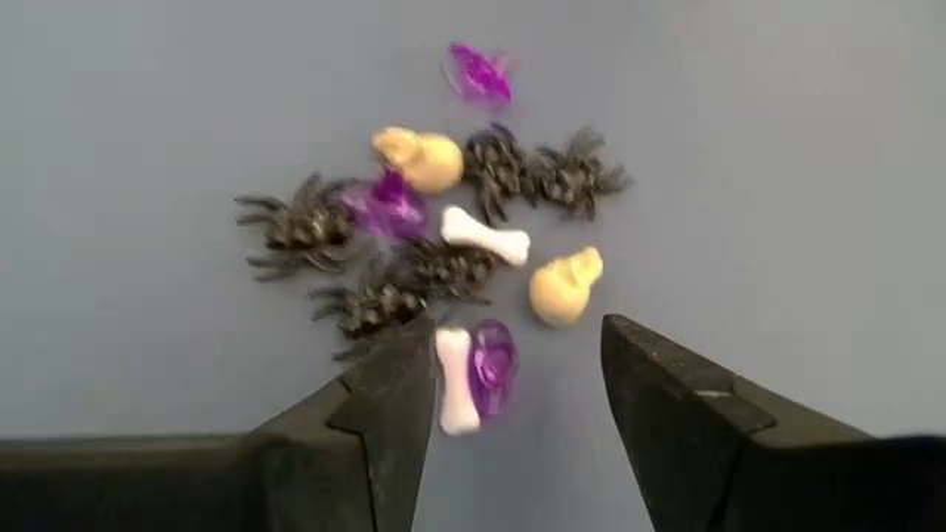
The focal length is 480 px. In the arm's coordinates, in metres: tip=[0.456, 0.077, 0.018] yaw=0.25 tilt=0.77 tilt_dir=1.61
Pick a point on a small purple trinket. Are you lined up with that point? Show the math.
Small purple trinket: pixel (494, 355)
Going straight down, the gripper lands at: (503, 359)
Error right in the image ≈ -0.003 m
Error up in the image ≈ 0.001 m
Image right, in the arm's axes = (cos(yaw), sin(yaw)) = (cos(0.25), sin(0.25)) = (0.969, 0.247)
Image up, in the arm's axes = (-sin(yaw), cos(yaw)) = (-0.247, 0.969)
Move = error right × image right + error up × image up = -0.003 × (0.969, 0.247) + 0.001 × (-0.247, 0.969) = (-0.003, 0.000) m
Goal = tip + move = (0.456, 0.077) + (-0.003, 0.000) = (0.453, 0.077) m
Length of the move = √((-0.003)² + 0.000²) = 0.003 m
Lined up (within 0.02 m)? 0.003 < 0.02, so yes
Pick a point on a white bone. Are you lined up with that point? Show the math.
White bone: pixel (464, 231)
Going straight down, the gripper lands at: (503, 359)
Error right in the image ≈ -0.011 m
Error up in the image ≈ 0.032 m
Image right, in the arm's axes = (cos(yaw), sin(yaw)) = (cos(0.25), sin(0.25)) = (0.969, 0.247)
Image up, in the arm's axes = (-sin(yaw), cos(yaw)) = (-0.247, 0.969)
Move = error right × image right + error up × image up = -0.011 × (0.969, 0.247) + 0.032 × (-0.247, 0.969) = (-0.019, 0.028) m
Goal = tip + move = (0.456, 0.077) + (-0.019, 0.028) = (0.437, 0.105) m
Length of the move = √((-0.019)² + 0.028²) = 0.034 m
Lined up (within 0.02 m)? 0.034 ≥ 0.02, so no
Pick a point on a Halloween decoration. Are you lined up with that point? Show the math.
Halloween decoration: pixel (563, 280)
Going straight down, the gripper lands at: (503, 359)
Error right in the image ≈ 0.014 m
Error up in the image ≈ 0.019 m
Image right, in the arm's axes = (cos(yaw), sin(yaw)) = (cos(0.25), sin(0.25)) = (0.969, 0.247)
Image up, in the arm's axes = (-sin(yaw), cos(yaw)) = (-0.247, 0.969)
Move = error right × image right + error up × image up = 0.014 × (0.969, 0.247) + 0.019 × (-0.247, 0.969) = (0.009, 0.022) m
Goal = tip + move = (0.456, 0.077) + (0.009, 0.022) = (0.465, 0.099) m
Length of the move = √(0.009² + 0.022²) = 0.024 m
Lined up (within 0.02 m)? 0.024 ≥ 0.02, so no
